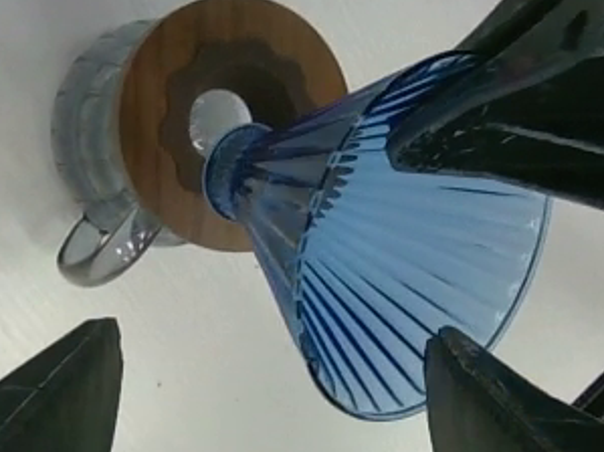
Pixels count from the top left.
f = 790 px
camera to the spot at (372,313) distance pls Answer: about 21.7 cm
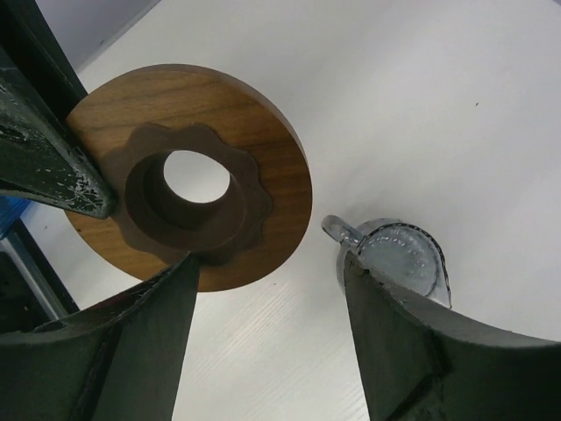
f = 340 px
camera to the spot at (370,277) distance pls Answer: about 11.2 cm
